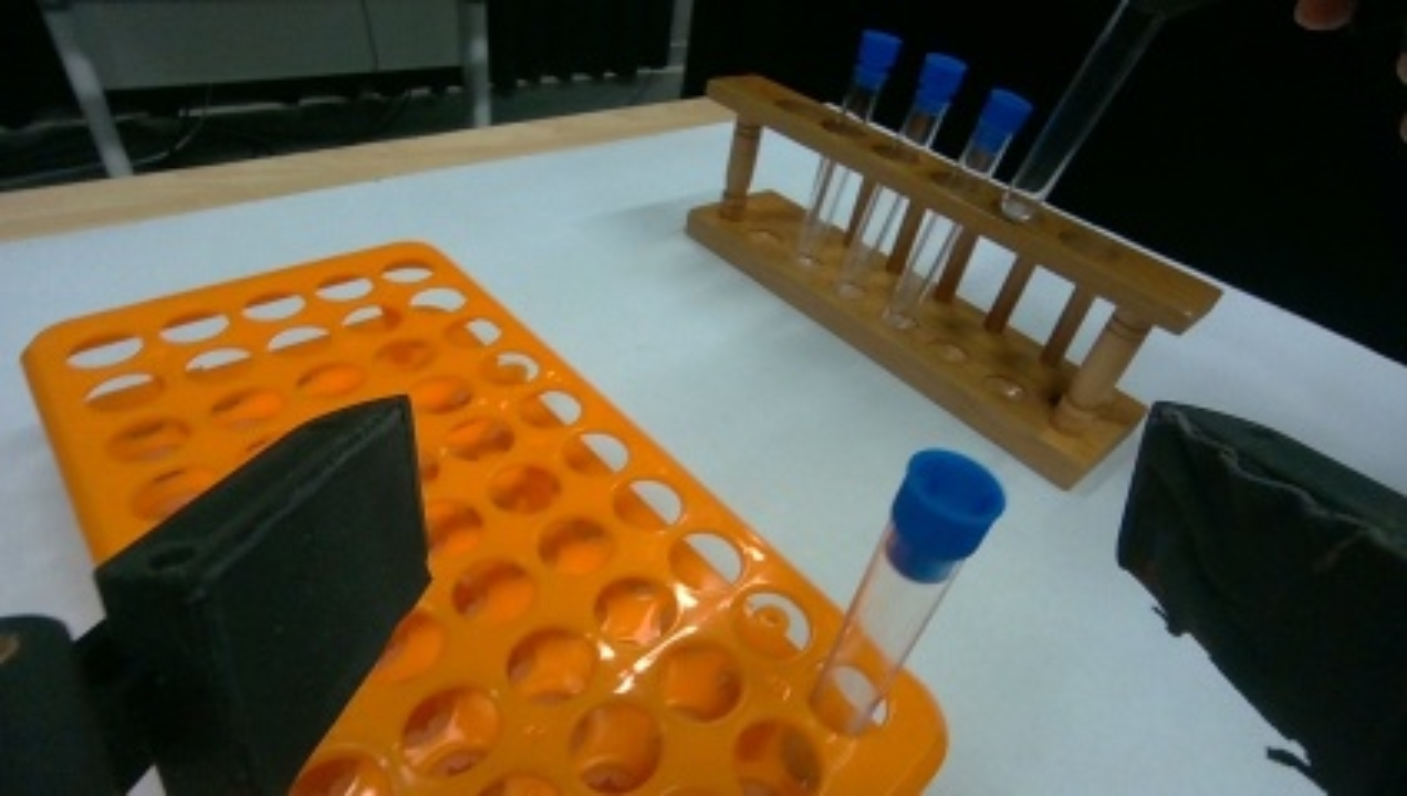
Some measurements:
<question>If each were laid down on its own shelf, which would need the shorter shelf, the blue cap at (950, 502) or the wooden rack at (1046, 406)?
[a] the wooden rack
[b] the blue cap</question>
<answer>b</answer>
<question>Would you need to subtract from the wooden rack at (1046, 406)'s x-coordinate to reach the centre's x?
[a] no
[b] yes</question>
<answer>b</answer>
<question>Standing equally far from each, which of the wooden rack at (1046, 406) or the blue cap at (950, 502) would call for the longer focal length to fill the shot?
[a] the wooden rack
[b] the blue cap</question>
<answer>b</answer>
